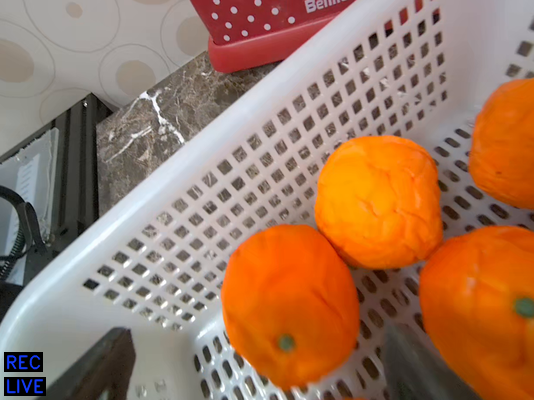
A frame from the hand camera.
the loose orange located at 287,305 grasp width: 2.5 in
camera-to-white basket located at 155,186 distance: 5.7 in
